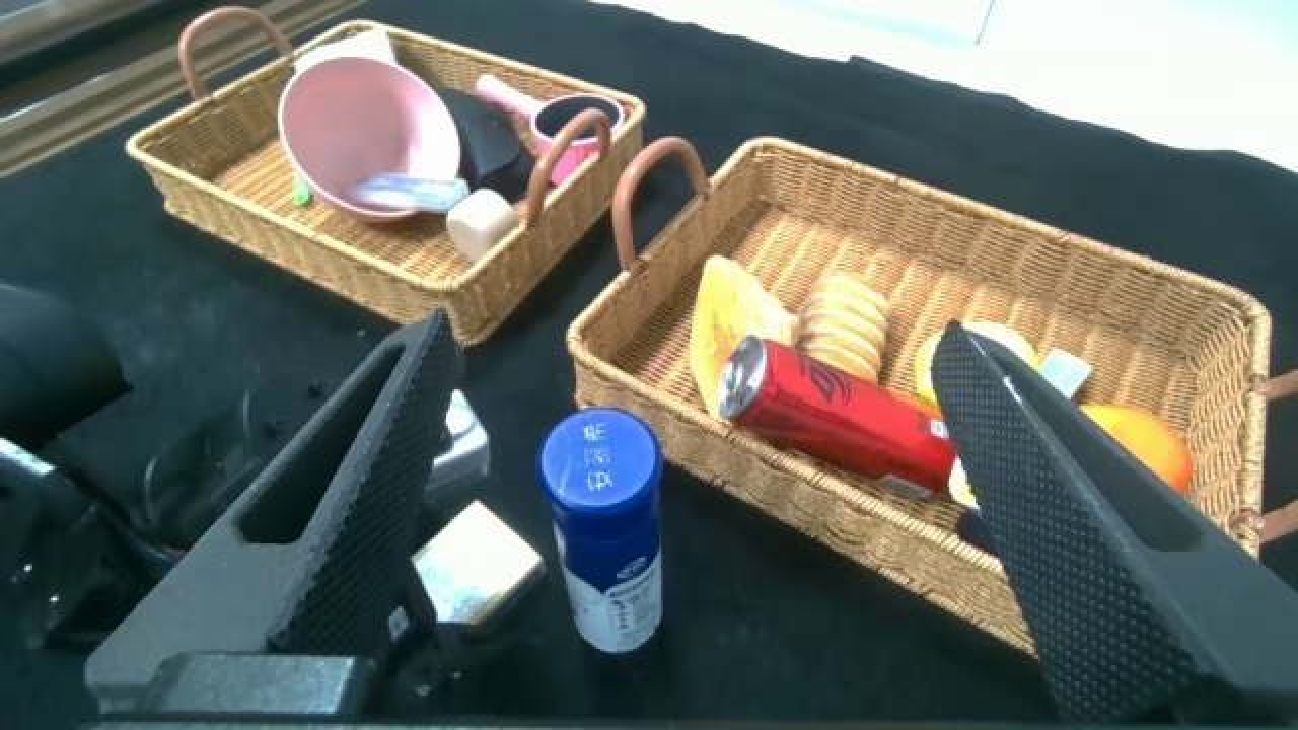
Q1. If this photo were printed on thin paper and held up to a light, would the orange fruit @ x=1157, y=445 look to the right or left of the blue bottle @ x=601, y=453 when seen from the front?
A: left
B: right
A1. B

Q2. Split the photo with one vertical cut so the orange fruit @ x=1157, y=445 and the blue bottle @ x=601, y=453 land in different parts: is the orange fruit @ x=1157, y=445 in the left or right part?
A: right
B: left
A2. A

